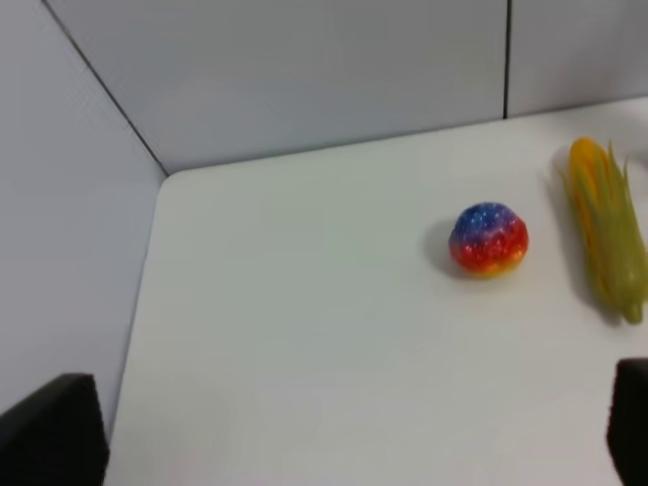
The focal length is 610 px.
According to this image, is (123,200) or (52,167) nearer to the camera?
(52,167)

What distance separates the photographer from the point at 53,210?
53.0cm

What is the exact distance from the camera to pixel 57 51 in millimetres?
565

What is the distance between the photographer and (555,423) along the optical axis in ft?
1.566

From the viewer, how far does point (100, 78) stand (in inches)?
24.55

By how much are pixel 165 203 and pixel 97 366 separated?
8.52 inches

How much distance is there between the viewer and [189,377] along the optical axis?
1.871 feet

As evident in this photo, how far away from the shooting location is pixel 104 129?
63.1 cm

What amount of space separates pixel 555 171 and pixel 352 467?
34.9 centimetres

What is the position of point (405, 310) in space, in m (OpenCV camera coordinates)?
(0.075, 0.065, 0.563)

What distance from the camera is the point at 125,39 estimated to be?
0.582 meters

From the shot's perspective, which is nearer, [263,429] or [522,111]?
[263,429]

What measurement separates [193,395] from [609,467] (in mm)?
342

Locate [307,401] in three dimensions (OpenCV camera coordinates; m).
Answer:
(-0.014, 0.140, 0.530)

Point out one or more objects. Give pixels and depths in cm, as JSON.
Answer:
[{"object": "corn", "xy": [608, 228], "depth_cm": 52.5}]

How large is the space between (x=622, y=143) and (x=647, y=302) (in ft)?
0.603

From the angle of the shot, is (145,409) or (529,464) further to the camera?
(145,409)

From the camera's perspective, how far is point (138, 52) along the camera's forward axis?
1.946ft
